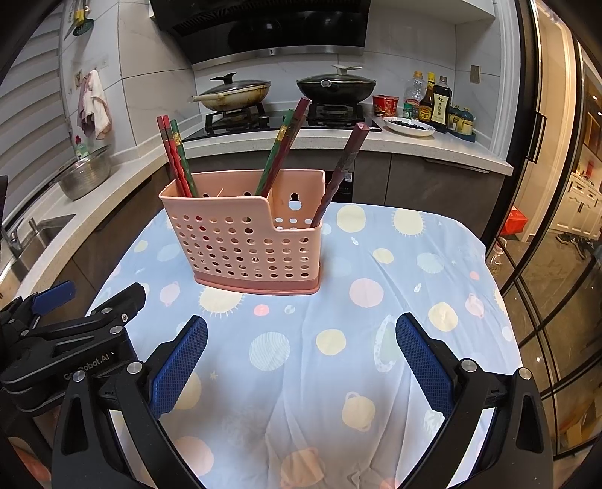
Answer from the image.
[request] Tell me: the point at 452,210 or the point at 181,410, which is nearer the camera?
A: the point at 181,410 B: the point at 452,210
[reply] A: the point at 181,410
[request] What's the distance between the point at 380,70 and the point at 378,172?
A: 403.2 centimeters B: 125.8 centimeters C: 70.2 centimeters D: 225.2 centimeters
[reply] C: 70.2 centimeters
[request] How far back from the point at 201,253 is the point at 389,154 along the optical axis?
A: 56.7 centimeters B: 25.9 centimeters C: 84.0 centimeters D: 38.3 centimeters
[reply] D: 38.3 centimeters
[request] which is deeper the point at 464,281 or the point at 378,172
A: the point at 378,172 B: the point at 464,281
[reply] A: the point at 378,172
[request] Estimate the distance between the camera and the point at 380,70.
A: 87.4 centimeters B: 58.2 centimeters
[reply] A: 87.4 centimeters
